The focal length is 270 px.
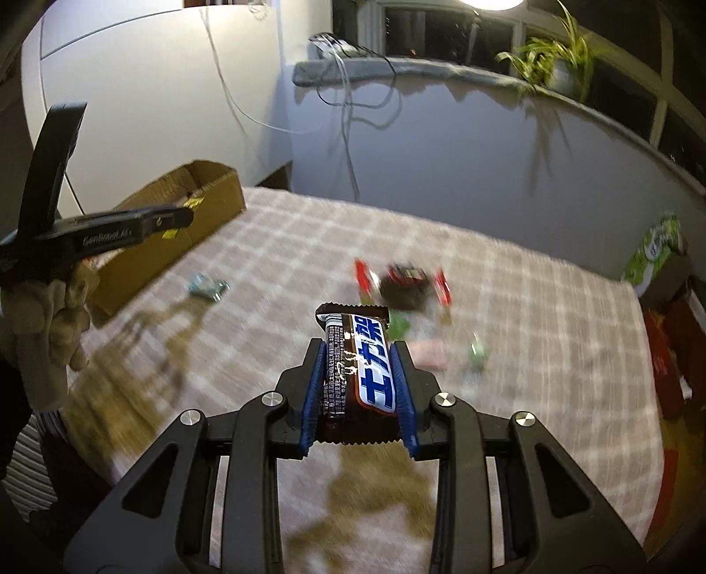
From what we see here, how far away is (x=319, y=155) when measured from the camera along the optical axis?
0.760 meters

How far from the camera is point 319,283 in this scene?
0.861 ft

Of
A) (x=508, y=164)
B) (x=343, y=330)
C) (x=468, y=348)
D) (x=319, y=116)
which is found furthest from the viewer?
(x=319, y=116)

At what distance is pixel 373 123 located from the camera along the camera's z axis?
62.9cm

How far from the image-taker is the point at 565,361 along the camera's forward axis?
18.6 cm

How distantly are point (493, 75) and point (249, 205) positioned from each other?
58.2 centimetres

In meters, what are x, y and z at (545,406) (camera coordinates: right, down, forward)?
(0.154, 0.104, 0.162)

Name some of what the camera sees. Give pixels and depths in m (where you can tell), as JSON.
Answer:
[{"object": "brown chocolate bar", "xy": [358, 367], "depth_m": 0.104}, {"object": "small green sweet", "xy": [479, 350], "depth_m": 0.200}, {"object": "green packet", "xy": [399, 326], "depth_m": 0.224}, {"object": "clear red-ended wrapper", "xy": [403, 285]}]

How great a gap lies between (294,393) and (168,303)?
0.245 meters

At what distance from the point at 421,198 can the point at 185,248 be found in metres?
0.612

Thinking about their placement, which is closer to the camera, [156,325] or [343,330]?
[343,330]

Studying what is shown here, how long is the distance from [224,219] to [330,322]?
286mm

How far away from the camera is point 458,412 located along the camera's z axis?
0.228 ft

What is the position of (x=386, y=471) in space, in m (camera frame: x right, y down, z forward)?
(0.020, 0.126, 0.143)

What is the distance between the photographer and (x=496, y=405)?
6.73 inches

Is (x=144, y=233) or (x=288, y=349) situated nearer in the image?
(x=144, y=233)

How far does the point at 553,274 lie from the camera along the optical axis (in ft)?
0.858

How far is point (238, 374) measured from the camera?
19.4 centimetres
